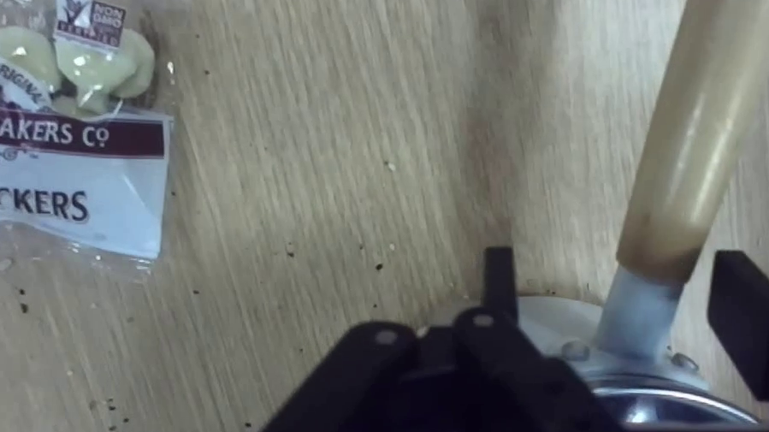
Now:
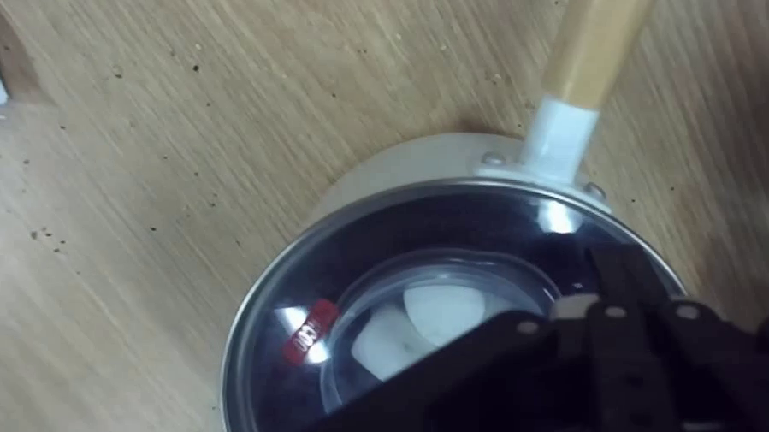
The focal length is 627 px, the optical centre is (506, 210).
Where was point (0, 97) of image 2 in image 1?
[151, 249]
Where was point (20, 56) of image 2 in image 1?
[186, 206]
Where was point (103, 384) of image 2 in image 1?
out of view
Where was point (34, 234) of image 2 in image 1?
[93, 404]
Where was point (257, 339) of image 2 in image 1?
out of view
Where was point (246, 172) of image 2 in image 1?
hidden
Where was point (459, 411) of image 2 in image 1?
on the gripper
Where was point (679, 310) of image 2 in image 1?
on the gripper
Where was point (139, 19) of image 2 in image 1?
[341, 203]
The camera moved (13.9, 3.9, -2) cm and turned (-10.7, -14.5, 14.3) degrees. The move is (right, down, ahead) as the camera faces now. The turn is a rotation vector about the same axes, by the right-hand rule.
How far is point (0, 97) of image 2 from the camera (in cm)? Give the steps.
Match in image 1: (151, 249)
Lens distortion: small
With the camera's turn undone = (151, 249) rotated by (10.7, 14.5, -14.3) degrees = (342, 193)
Parallax in x = 342 - 0 = 342 px
Pixels from centre = 342 - 506 = -164 px
Depth = (focal length * move right - pixels from centre * move ahead) / parallax = (627 * 13.9 - (-164) * (-2)) / 342 = (8715.3 - 328) / 342 = 8387.3 / 342 = 24.5 cm
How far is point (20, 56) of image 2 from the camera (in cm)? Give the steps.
Match in image 1: (186, 206)
Lens distortion: small
With the camera's turn undone = (186, 206) rotated by (10.7, 14.5, -14.3) degrees = (358, 148)
Parallax in x = 358 - 20 = 338 px
Pixels from centre = 358 - 506 = -148 px
Depth = (focal length * move right - pixels from centre * move ahead) / parallax = (627 * 13.9 - (-148) * (-2)) / 338 = (8715.3 - 296) / 338 = 8419.3 / 338 = 24.9 cm
